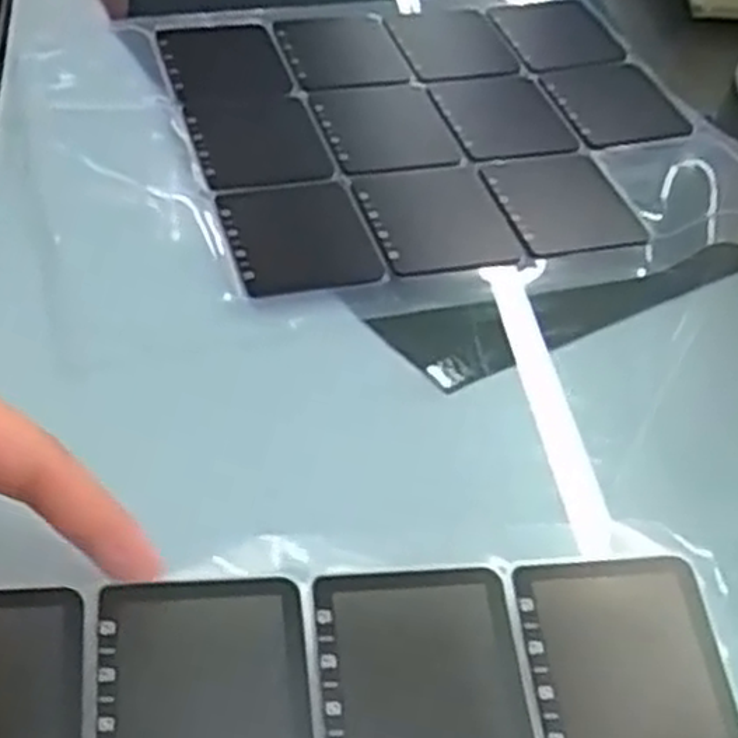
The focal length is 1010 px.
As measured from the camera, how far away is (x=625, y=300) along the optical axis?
365mm

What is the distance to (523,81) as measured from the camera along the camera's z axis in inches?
17.69

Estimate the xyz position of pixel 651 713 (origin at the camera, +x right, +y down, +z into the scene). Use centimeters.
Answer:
(7.7, 9.4, 27.5)

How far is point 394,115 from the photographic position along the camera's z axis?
421 mm

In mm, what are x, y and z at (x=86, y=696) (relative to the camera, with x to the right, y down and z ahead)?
(-66, 76, 229)

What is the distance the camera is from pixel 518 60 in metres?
0.452

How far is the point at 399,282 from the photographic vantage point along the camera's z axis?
0.352 meters

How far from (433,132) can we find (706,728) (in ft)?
0.810

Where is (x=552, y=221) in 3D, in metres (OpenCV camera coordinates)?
(0.068, -0.055, 0.383)

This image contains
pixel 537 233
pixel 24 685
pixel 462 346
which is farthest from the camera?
pixel 537 233

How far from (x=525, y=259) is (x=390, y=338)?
2.49 inches

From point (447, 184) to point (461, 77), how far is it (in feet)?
0.249

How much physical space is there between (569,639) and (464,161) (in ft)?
0.664

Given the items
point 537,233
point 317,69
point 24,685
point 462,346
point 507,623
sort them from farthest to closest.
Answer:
point 317,69, point 537,233, point 462,346, point 507,623, point 24,685

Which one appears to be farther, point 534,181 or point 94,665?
point 534,181

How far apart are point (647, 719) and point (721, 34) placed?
1.178 feet

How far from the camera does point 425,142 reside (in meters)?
0.407

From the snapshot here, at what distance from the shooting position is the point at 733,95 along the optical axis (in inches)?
19.01

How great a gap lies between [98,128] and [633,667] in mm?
274

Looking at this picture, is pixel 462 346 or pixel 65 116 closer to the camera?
pixel 462 346

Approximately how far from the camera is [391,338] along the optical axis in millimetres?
337

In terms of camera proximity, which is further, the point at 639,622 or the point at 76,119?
the point at 76,119

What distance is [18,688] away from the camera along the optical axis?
230 millimetres
